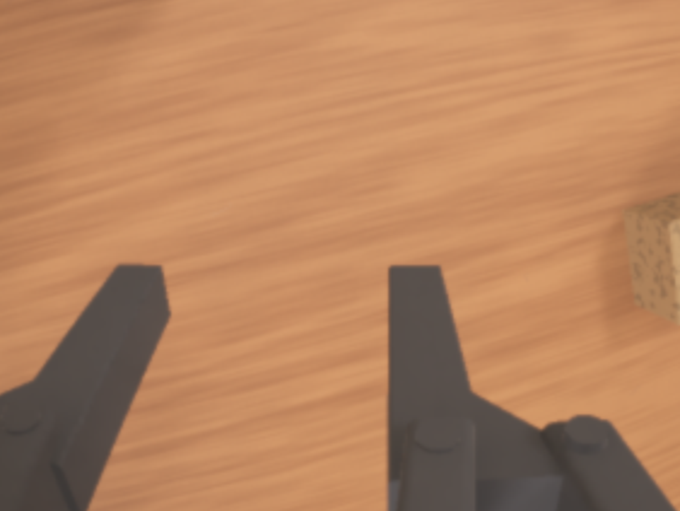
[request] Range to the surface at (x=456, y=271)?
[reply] 20.2 centimetres.
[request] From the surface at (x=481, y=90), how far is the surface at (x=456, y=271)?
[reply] 5.1 centimetres.
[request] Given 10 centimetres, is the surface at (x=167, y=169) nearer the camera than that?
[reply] No.
